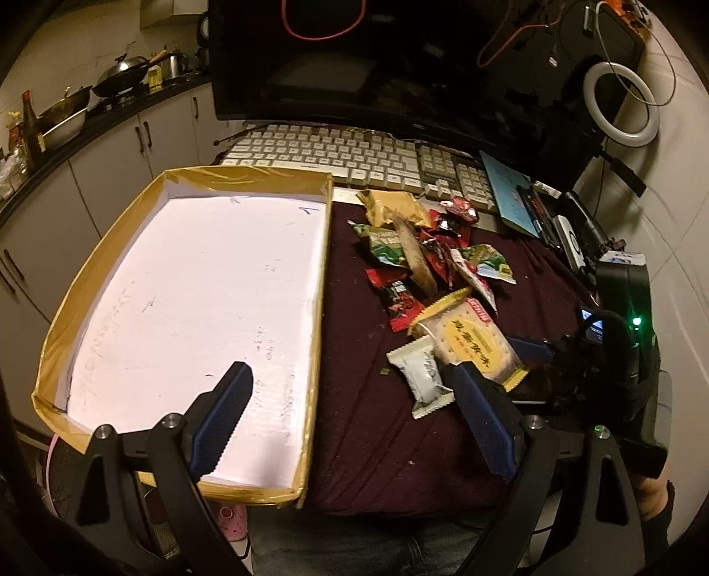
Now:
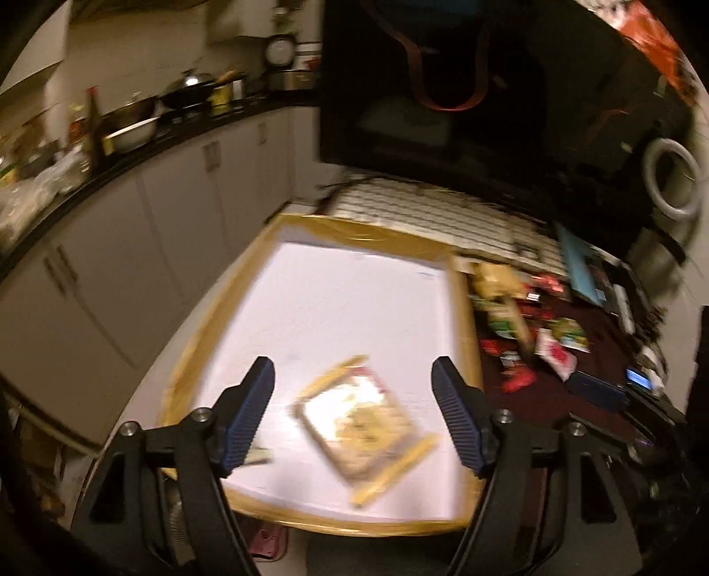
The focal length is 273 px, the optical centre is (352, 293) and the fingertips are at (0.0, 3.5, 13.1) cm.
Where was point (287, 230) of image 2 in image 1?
[169, 186]
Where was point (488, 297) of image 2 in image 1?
[377, 225]
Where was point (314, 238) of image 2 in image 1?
[196, 190]
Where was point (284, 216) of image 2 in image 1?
[166, 172]
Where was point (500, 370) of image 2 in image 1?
[387, 305]
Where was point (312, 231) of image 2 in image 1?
[193, 182]
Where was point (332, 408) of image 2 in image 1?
[183, 353]
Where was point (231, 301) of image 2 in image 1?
[103, 261]
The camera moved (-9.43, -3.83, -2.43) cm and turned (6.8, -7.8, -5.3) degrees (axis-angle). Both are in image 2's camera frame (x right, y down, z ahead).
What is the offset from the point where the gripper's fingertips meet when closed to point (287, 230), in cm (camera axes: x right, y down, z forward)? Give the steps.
Match in image 1: (169, 186)
Lens distortion: too large to triangulate
Depth ≈ 34.3 cm
Right of the camera ≈ -8.5 cm
Down from the camera ≈ -8.1 cm
From the fingertips = (right, down, depth) - fingertips = (-8.5, -8.1, 34.3) - (0.0, 3.5, 13.1) = (-8.5, -11.6, 21.2) cm
Would the fingertips close on that exact spot? no
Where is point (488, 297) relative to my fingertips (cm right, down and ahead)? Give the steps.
Match in image 1: (377, 225)
Lens distortion: too large to triangulate
Depth ≈ 30.5 cm
Right of the camera ≈ 16.7 cm
Down from the camera ≈ 0.6 cm
From the fingertips = (right, down, depth) - fingertips = (16.7, 0.6, 30.5) - (0.0, 3.5, 13.1) = (16.7, -2.9, 17.4) cm
Would the fingertips close on that exact spot? no
